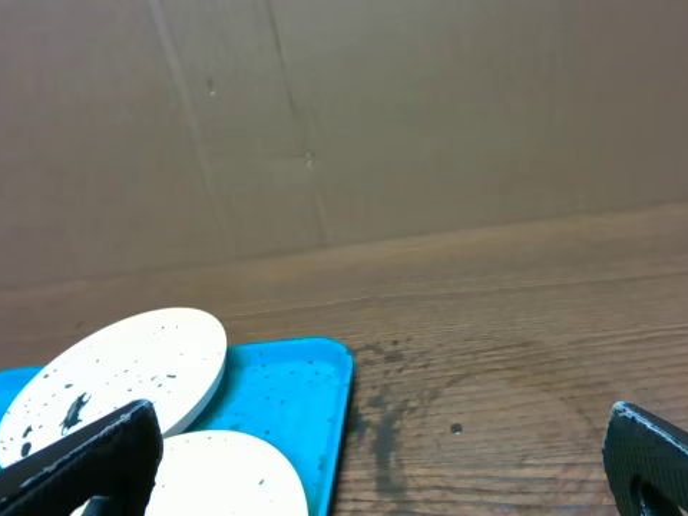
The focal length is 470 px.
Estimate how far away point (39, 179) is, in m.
0.657
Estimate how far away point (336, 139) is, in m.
0.590
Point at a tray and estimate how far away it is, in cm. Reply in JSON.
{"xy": [280, 400], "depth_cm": 37.5}
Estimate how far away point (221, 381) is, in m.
0.411
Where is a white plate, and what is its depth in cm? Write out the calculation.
Location: (152, 359)
Edge pixels: (13, 401), (224, 361)
Apparent size = √((224 - 13)² + (401 - 361)²) = 215 px
Actual size ≈ 18.8 cm
Distance from the camera = focal length × actual size / apparent size = 470 × 18.8 / 215 = 41.1 cm
